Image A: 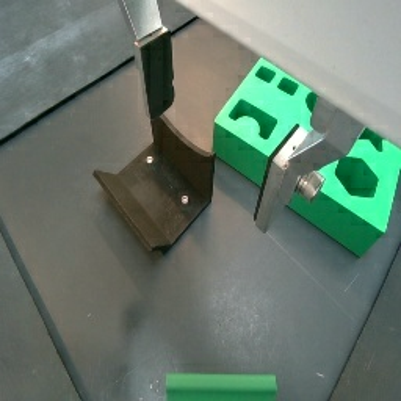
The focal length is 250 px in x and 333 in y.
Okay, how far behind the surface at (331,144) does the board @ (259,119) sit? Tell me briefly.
The board @ (259,119) is 0.274 m farther back.
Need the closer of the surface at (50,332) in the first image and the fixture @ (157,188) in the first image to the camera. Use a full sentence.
The surface at (50,332) in the first image is the nearer one.
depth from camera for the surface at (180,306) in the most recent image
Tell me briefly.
The depth is 0.281 m.
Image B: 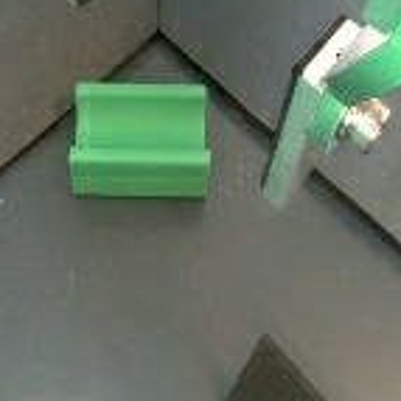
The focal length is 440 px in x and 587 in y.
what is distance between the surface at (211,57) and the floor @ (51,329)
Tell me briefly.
The distance is about 0.212 m.
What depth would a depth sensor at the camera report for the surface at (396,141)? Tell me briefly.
Somewhere near 0.325 m.
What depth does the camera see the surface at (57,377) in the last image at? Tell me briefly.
Around 0.271 m.
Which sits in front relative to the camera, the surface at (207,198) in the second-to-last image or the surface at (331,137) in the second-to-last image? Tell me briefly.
I'd say the surface at (331,137) in the second-to-last image.
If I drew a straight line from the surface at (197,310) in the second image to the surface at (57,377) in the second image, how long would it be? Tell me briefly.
That's roughly 0.096 m.
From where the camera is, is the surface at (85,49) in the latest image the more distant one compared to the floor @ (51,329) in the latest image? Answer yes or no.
Yes
